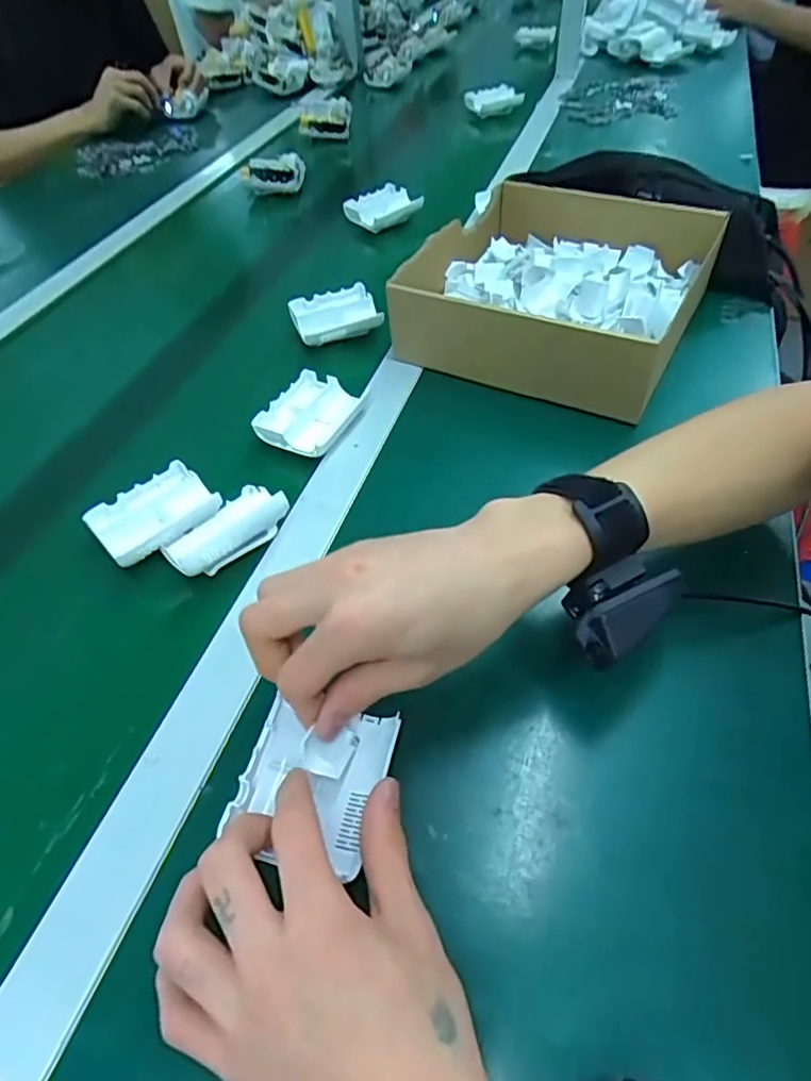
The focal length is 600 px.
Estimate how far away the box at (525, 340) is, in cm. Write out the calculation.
Opposite edges: (401, 265), (680, 340)
Physical size ≈ 27.4 cm
Size in the image = √((680 - 401)² + (340 - 265)²) = 289 px
Depth = focal length × physical size / size in the image = 600 × 27.4 / 289 = 56.9 cm
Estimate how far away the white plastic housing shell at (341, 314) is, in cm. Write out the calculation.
Opposite edges: (298, 334), (382, 312)
Physical size ≈ 8.6 cm
Size in the image = √((382 - 298)² + (334 - 312)²) = 87 px
Depth = focal length × physical size / size in the image = 600 × 8.6 / 87 = 59.3 cm
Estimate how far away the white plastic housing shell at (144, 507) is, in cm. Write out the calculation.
Opposite edges: (100, 544), (203, 484)
Physical size ≈ 8.6 cm
Size in the image = √((203 - 100)² + (544 - 484)²) = 119 px
Depth = focal length × physical size / size in the image = 600 × 8.6 / 119 = 43.4 cm
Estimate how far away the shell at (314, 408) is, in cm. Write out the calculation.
Opposite edges: (336, 378), (276, 448)
Physical size ≈ 7.6 cm
Size in the image = √((336 - 276)² + (448 - 378)²) = 92 px
Depth = focal length × physical size / size in the image = 600 × 7.6 / 92 = 49.6 cm
